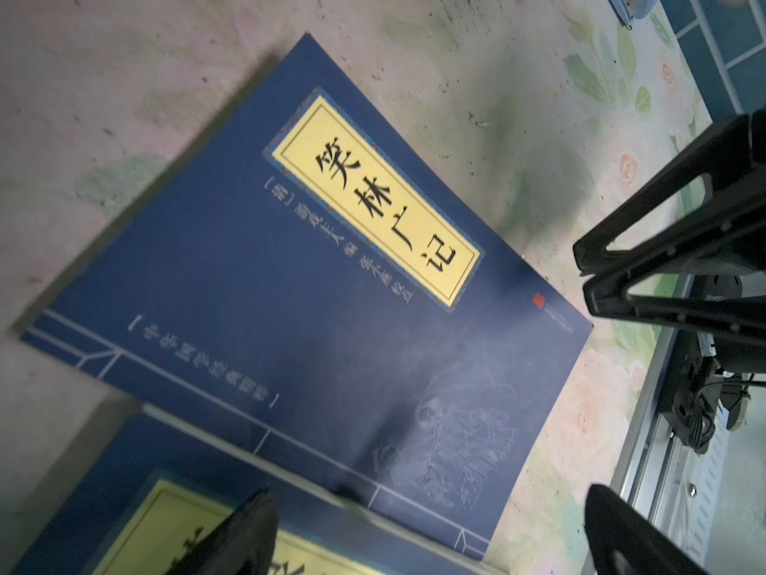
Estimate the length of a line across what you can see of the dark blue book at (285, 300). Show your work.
Real size ≈ 18.5 cm
Opposite edges: (166, 187), (503, 508)
Size in the image = √((503 − 166)² + (508 − 187)²) = 465 px
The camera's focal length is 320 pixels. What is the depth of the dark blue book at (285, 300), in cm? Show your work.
Depth = focal length × real size / size in the image = 320 × 18.5 / 465 = 12.7 cm
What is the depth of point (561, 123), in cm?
23.3
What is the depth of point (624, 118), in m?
0.28
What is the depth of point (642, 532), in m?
0.07
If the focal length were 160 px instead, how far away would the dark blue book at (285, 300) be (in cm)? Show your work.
Depth = focal length × real size / size in the image = 160 × 18.5 / 465 = 6.4 cm
